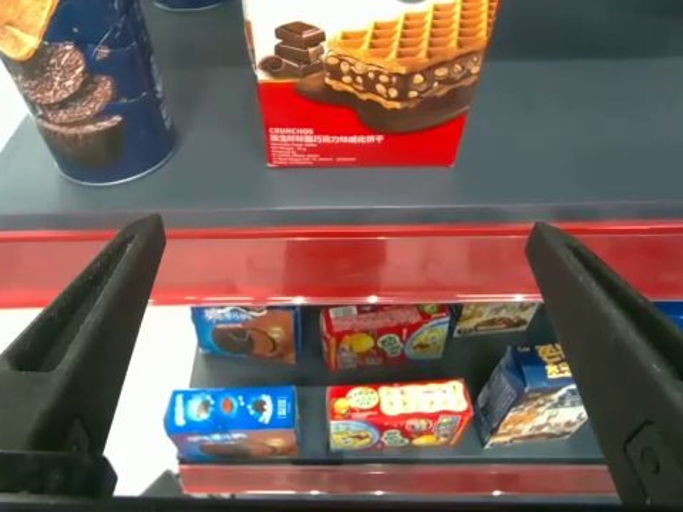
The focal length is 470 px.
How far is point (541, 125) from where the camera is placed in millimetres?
258

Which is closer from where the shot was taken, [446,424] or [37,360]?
[37,360]

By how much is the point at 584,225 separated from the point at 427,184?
72 millimetres

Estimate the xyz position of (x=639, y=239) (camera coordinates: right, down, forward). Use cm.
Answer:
(13.1, -0.7, 21.4)

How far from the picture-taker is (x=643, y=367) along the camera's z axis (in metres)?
0.085

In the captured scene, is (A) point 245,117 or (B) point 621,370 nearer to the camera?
(B) point 621,370

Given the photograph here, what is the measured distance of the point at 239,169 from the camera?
0.230 meters

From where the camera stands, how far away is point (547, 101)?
27.3cm

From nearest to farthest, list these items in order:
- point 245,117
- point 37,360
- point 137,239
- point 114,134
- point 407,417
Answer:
point 37,360
point 137,239
point 114,134
point 245,117
point 407,417

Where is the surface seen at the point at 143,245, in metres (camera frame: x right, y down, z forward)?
(-0.047, -0.003, 0.106)

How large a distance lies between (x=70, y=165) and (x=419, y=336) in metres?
0.453

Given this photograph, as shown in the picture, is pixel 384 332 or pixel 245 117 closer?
pixel 245 117

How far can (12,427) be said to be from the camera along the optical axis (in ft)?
0.208

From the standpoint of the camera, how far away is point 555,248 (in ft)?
0.380

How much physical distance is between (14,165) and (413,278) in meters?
0.211

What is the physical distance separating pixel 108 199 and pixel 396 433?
411mm

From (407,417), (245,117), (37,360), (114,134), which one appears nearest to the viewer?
(37,360)

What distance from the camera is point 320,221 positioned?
0.712 ft

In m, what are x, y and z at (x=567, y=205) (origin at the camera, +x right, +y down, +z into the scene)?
(0.102, -0.023, 0.218)

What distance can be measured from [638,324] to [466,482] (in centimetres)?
49.9

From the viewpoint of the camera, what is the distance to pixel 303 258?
0.211 m

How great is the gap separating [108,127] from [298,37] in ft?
0.310

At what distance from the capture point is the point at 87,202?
213 millimetres
